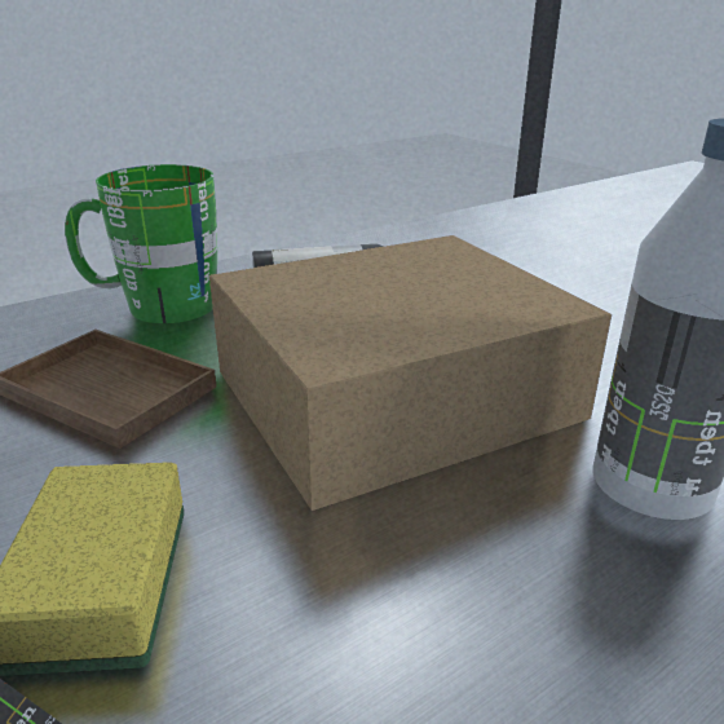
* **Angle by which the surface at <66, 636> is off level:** 90°
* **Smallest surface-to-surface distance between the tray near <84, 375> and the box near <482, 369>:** 0.7 cm
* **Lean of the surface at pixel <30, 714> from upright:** 68°
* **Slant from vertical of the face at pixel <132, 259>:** 5°
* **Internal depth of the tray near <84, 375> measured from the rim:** 1.1 cm
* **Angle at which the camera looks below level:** 29°
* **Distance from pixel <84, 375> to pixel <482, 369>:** 27.4 cm
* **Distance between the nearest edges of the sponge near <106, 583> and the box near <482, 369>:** 5.8 cm
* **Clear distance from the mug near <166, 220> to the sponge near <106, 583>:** 22.2 cm
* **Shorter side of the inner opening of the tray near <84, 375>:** 7.7 cm
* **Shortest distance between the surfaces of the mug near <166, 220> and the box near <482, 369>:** 8.7 cm
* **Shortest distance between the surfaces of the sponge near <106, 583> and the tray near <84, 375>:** 5.7 cm
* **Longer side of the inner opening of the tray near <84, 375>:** 11.2 cm
